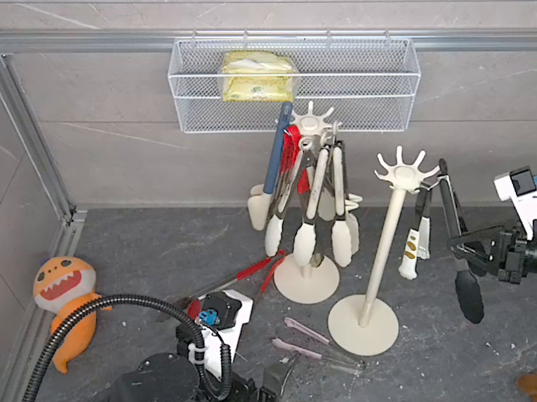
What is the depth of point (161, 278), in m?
1.100
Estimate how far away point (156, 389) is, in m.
0.439
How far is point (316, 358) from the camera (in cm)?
97.5
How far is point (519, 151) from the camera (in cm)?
114.9
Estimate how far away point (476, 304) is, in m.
0.763
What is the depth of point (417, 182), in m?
0.708
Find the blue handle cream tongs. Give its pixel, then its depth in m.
(260, 201), 0.914 m
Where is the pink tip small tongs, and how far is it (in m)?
(339, 359), 0.981 m
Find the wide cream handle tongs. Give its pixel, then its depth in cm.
(340, 229), 87.6 cm
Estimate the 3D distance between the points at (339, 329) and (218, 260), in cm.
31.1
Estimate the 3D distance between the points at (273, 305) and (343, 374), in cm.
20.2
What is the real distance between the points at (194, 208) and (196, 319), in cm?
77.4
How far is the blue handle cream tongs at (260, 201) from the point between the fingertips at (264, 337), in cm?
34.0
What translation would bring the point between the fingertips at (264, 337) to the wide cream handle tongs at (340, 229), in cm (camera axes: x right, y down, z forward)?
12.2, -14.6, 23.8
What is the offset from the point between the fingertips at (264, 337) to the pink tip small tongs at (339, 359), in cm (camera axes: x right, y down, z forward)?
13.1, 10.0, 34.4
